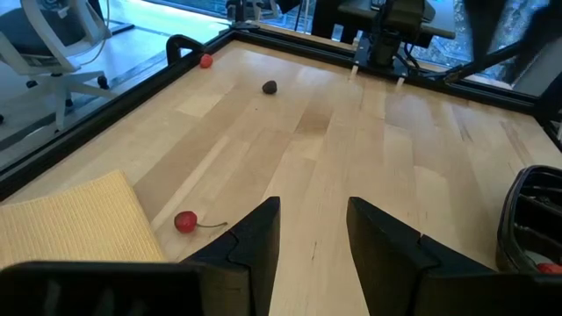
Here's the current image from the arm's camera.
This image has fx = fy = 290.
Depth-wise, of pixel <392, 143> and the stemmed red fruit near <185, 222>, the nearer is the stemmed red fruit near <185, 222>.
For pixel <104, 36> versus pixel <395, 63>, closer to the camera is pixel <395, 63>.
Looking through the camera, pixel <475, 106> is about 611 mm away.
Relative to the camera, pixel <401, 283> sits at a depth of 64 mm.
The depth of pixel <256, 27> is 746 mm.
